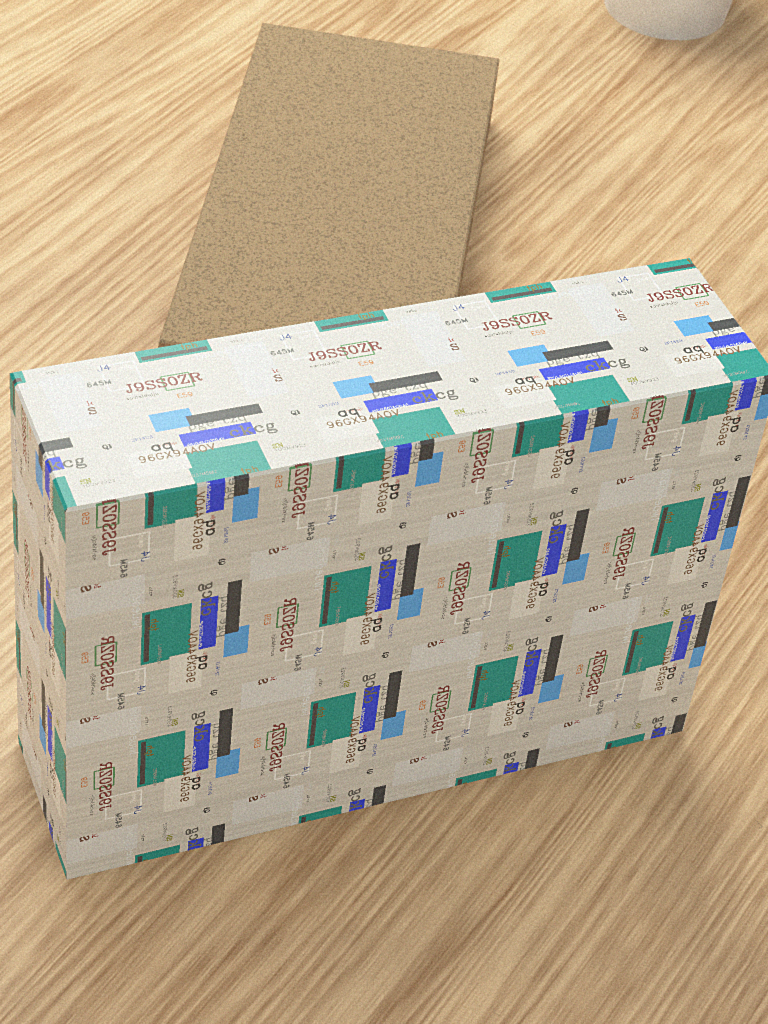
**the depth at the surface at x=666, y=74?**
41.9 inches.

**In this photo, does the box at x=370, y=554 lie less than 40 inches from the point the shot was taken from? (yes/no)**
Yes.

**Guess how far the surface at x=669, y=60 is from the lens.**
42.2 inches.

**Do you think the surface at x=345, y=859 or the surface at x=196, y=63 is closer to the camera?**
The surface at x=345, y=859.

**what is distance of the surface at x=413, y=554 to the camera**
26.1 inches.

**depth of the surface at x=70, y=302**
35.7 inches.

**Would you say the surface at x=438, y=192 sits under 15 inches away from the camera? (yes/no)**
No.

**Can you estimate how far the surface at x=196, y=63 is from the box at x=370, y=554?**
17.3 inches.

